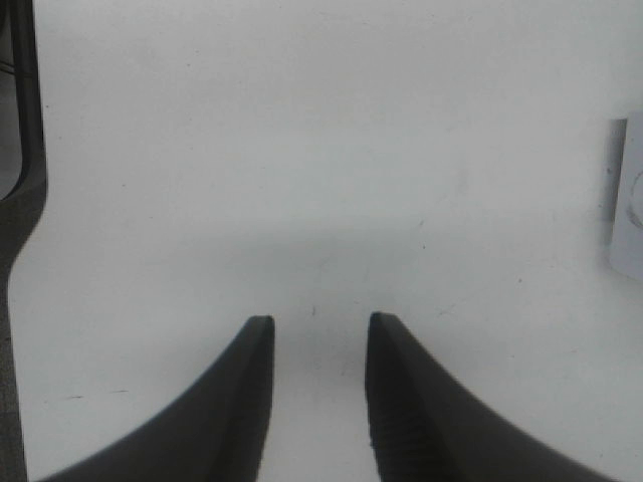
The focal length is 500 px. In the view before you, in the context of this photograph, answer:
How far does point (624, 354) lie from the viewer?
1.119ft

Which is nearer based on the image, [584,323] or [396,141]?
[396,141]

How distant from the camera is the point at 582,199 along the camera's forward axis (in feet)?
1.026

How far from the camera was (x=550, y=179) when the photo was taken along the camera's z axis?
0.307 m

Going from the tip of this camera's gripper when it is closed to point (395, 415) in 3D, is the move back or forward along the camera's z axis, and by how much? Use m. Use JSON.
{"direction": "back", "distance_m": 0.028}

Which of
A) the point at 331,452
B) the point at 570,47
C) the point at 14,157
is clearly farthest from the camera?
the point at 331,452

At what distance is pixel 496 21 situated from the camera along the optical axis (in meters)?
0.282

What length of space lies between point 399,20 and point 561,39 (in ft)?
0.317

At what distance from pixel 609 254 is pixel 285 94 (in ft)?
0.746

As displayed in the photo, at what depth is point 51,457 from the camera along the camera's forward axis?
29.0 cm

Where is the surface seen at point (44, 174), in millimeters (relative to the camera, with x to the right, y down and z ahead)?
(-142, -25, 260)

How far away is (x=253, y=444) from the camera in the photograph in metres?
0.089

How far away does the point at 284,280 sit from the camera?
292mm

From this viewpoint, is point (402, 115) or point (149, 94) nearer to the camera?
point (149, 94)

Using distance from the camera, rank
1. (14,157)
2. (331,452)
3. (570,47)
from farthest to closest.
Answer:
(331,452), (570,47), (14,157)

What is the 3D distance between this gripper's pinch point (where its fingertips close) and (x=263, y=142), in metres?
0.175

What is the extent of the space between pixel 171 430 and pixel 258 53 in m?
0.228

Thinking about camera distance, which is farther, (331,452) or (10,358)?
(331,452)

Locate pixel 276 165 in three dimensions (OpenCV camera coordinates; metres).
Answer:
(-0.025, -0.032, 0.278)

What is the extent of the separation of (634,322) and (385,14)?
0.257 m

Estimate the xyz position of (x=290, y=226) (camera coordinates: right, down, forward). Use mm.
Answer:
(-18, 2, 286)

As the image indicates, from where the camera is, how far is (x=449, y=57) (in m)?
0.282

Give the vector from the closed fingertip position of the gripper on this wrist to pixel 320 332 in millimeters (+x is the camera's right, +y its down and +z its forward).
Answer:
(-1, 35, 182)

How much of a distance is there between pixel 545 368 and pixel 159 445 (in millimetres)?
321

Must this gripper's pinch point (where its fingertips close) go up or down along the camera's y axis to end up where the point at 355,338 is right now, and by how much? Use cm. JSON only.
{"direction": "down", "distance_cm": 4.0}

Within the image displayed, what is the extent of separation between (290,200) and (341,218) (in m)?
0.031

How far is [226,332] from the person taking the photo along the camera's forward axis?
29.2 cm
